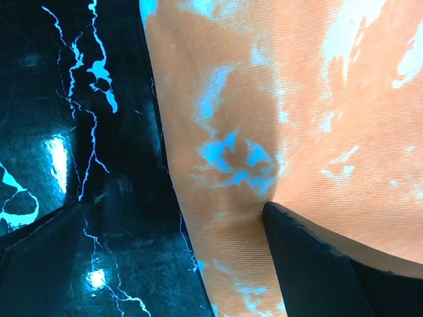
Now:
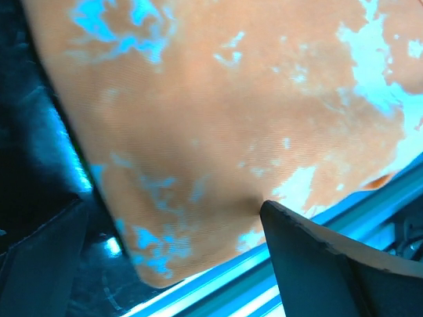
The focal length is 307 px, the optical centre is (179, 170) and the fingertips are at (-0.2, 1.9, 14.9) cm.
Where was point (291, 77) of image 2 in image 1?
[414, 191]
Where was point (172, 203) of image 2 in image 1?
[261, 307]
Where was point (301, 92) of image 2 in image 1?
out of view
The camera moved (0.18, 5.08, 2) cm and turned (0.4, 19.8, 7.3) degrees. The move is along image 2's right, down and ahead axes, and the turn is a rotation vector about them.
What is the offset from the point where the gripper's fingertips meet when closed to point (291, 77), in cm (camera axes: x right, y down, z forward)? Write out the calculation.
In image 1: (414, 191)
Lens distortion: small
With the camera's turn undone = (414, 191) rotated by (-0.4, -19.8, -7.3) degrees = (278, 171)
Shift in y = 171 - 77 = 94 px
Pixels from centre = 171 - 170 = 1 px
Depth = (focal length * move down - pixels from centre * move ahead) / shift = (307 * 5.08 - 1 * 2) / 94 = (1559.56 - 2) / 94 = 1557.56 / 94 = 16.6 cm
Right of the camera = (x - centre x) * depth / focal length = (291 - 179) * 16.6 / 307 = 6.1 cm
Down from the camera = (y - centre y) * depth / focal length = (77 - 170) * 16.6 / 307 = -5.0 cm
Offset = (right, down, depth) - fingertips = (6.1, -5.0, 16.6) - (-0.2, 1.9, 14.9) = (6.3, -6.9, 1.7) cm
Would the fingertips close on that exact spot? no
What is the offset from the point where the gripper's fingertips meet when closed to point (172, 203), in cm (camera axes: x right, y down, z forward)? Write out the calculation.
In image 1: (261, 307)
Lens distortion: small
With the camera's turn undone = (261, 307) rotated by (-0.4, -19.8, -7.3) degrees = (170, 300)
Shift in y = 300 - 203 = 97 px
Pixels from centre = 300 - 170 = 130 px
Depth = (focal length * move down - pixels from centre * move ahead) / shift = (307 * 5.08 - 130 * 2) / 97 = (1559.56 - 260) / 97 = 1299.56 / 97 = 13.4 cm
Right of the camera = (x - centre x) * depth / focal length = (172 - 179) * 13.4 / 307 = -0.3 cm
Down from the camera = (y - centre y) * depth / focal length = (203 - 170) * 13.4 / 307 = 1.4 cm
Offset = (right, down, depth) - fingertips = (-0.3, 1.4, 13.4) - (-0.2, 1.9, 14.9) = (-0.1, -0.5, -1.5) cm
Would the fingertips close on that exact spot? maybe
